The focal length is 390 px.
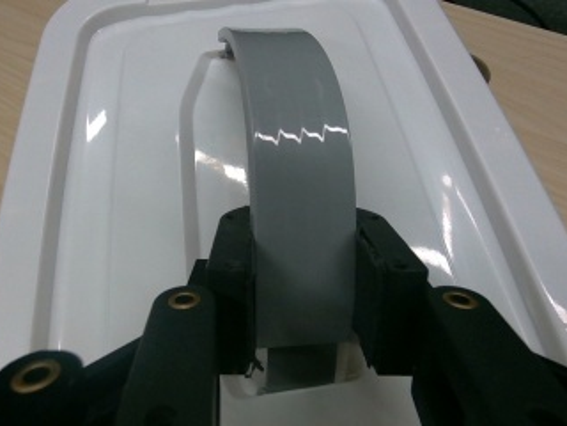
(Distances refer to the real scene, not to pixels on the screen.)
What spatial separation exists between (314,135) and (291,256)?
28 mm

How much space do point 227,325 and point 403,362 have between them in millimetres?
37

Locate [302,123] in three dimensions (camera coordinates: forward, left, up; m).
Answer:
(0.091, -0.004, 0.021)

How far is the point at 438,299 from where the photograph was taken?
0.242ft

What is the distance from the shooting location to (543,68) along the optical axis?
331mm

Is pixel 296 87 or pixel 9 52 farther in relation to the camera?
pixel 9 52

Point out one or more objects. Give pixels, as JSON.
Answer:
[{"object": "lid", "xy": [112, 178]}]

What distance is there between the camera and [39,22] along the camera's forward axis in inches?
14.36

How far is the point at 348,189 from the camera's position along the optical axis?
0.090m

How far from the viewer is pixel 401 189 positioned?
22.0 centimetres

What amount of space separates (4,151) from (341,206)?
31.5cm

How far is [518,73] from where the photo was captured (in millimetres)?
328

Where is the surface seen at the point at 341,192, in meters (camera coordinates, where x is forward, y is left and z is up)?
(0.089, -0.013, 0.005)

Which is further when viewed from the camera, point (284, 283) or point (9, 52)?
point (9, 52)

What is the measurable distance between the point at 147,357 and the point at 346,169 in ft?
0.189

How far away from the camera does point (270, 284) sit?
89 millimetres

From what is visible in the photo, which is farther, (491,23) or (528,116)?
(491,23)

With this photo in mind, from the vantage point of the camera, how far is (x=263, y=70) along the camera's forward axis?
0.101 m
